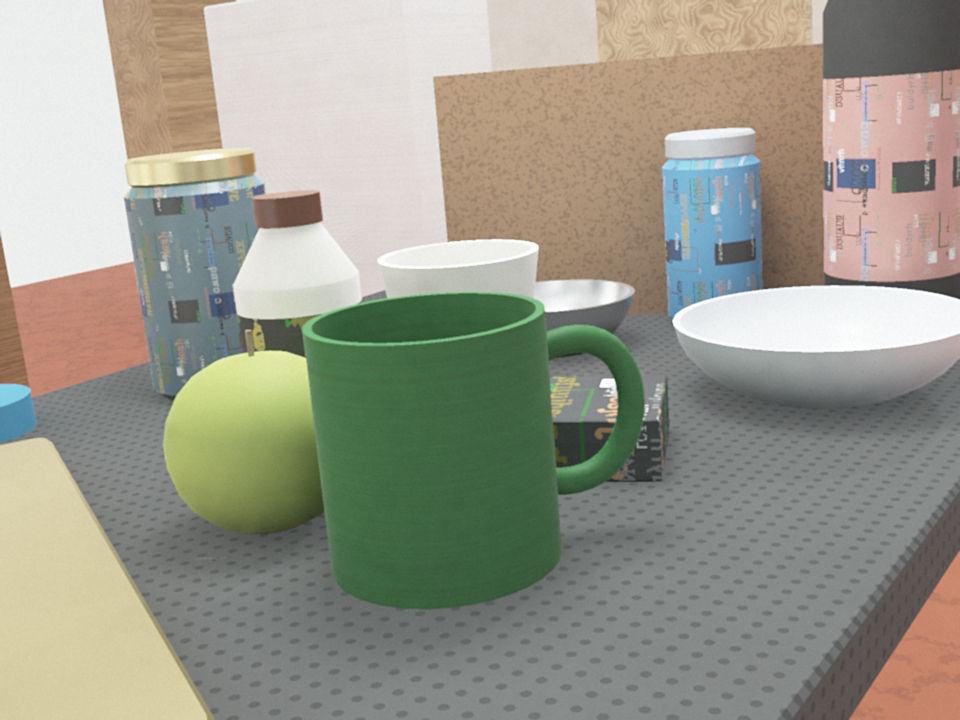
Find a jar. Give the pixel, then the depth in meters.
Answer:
[711, 216], 0.689 meters

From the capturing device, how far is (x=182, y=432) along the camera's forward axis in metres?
0.415

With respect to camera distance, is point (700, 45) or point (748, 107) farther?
point (700, 45)

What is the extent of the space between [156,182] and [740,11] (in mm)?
1805

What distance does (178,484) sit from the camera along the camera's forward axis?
1.390ft

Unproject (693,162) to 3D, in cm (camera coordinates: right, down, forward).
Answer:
(13.1, -12.1, 68.9)

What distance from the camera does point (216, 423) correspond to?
409mm

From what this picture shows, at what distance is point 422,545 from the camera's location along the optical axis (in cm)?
36.2

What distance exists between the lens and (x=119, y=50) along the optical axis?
3840 millimetres

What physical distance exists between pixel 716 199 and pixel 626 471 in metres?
0.279

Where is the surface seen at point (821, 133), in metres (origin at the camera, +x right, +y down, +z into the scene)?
(0.223, -0.148, 0.733)

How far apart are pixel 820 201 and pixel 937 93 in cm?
15.7

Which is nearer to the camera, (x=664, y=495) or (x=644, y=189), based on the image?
(x=664, y=495)

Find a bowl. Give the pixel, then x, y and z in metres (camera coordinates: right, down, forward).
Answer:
(823,330), at (0.189, -0.016, 0.616)

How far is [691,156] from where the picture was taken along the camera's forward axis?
0.687 m

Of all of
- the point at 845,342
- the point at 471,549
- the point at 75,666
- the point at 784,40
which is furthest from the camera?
the point at 784,40

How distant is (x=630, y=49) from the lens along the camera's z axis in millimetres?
2330

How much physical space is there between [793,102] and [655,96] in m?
0.089

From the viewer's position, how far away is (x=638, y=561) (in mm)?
390
